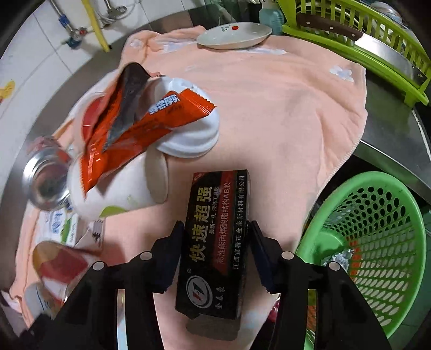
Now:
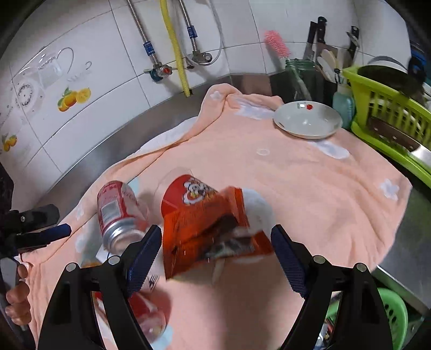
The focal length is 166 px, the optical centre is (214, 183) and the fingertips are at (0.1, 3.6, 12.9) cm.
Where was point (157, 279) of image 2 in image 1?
[103, 228]
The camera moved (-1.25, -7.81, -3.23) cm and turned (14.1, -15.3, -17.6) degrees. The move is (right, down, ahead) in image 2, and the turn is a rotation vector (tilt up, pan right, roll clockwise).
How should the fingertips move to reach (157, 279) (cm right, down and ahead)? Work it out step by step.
In image 1: (103, 228)
Lens distortion: too large to triangulate
Depth by eye ≈ 20.2 cm
Right of the camera ≈ -8.4 cm
Down from the camera ≈ 14.1 cm
Offset = (right, down, depth) - fingertips = (-8.4, 14.1, 20.2) - (0.1, 3.6, 12.9) = (-8.5, 10.5, 7.3) cm
Would closing now pinch that exact spot? no
